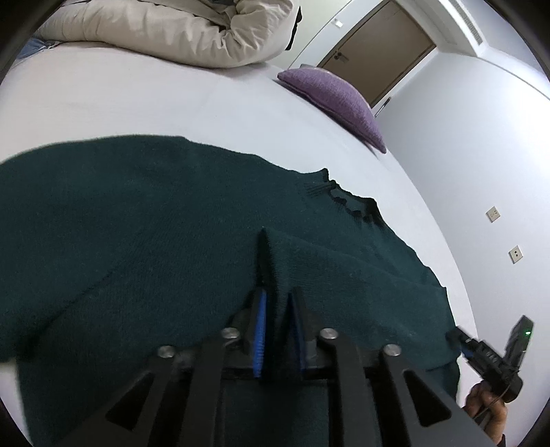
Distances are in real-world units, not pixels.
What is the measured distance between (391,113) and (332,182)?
2548 mm

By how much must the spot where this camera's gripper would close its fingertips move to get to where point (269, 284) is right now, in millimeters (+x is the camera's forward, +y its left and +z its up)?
(-9, 3, 5)

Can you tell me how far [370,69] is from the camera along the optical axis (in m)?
1.73

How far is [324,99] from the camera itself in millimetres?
552

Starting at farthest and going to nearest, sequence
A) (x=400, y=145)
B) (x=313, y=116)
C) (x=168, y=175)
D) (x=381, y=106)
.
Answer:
(x=381, y=106), (x=400, y=145), (x=313, y=116), (x=168, y=175)

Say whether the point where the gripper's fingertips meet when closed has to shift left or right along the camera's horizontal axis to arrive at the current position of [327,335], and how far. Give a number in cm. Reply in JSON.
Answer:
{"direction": "right", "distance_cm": 2.1}

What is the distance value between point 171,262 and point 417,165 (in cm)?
204.4

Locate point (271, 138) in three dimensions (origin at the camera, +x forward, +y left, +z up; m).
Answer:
(0.253, 0.005, 0.126)

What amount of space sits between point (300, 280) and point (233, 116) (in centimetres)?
22.0

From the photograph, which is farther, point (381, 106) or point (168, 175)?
point (381, 106)

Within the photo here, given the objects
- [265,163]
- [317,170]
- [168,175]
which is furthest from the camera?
[317,170]

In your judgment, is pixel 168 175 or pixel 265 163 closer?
pixel 168 175

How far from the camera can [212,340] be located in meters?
0.07

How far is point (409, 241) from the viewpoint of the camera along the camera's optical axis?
1.121ft

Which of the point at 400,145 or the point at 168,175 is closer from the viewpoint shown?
the point at 168,175

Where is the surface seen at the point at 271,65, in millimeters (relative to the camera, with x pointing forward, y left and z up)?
(777, 19, 831)

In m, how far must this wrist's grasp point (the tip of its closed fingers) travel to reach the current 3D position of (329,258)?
0.05

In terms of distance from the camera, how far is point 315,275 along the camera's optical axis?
0.14m

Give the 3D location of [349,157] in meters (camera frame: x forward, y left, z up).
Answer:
(0.416, -0.164, 0.171)

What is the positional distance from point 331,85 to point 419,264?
0.59 m

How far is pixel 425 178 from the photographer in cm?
140.6

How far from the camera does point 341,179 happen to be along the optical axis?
1.004ft

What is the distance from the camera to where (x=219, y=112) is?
0.732 feet

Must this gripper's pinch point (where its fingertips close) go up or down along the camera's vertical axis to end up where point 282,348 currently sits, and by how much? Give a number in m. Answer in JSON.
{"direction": "down", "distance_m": 0.028}

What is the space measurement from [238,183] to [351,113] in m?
0.60

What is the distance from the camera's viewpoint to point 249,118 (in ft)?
0.84

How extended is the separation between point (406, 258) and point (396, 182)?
415 mm
